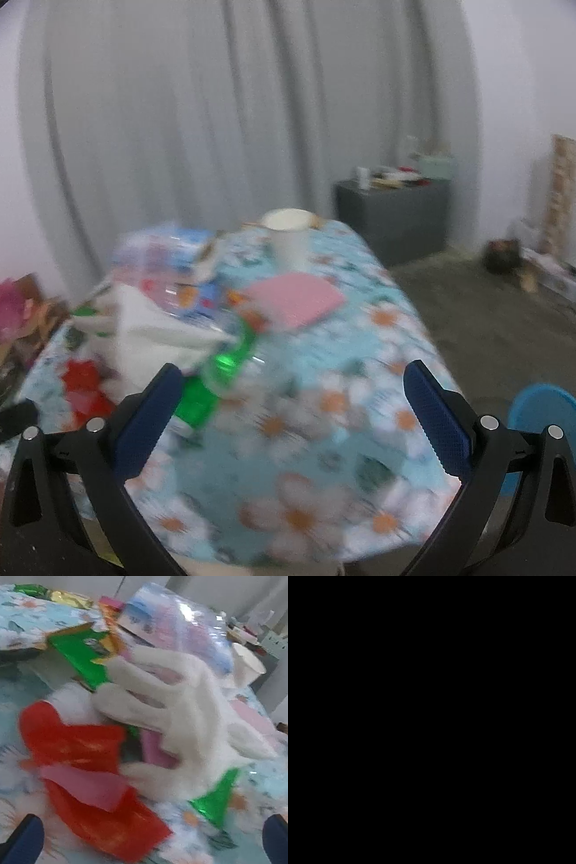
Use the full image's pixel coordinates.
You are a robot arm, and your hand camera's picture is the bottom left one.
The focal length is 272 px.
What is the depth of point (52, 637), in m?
0.201
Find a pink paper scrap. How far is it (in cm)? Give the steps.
Pixel: (88, 789)
Edges: (40, 769), (122, 796)
Apparent size = √((122 - 40)² + (796 - 769)²) = 86 px
Physical size ≈ 5.9 cm
Depth = focal length × physical size / apparent size = 272 × 5.9 / 86 = 18.7 cm
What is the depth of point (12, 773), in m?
0.182
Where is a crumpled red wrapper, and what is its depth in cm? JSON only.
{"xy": [84, 756], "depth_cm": 18.9}
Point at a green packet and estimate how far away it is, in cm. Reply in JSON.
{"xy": [84, 655], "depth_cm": 21.0}
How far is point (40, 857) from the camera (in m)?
0.153
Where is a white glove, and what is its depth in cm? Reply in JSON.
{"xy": [176, 712], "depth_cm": 21.0}
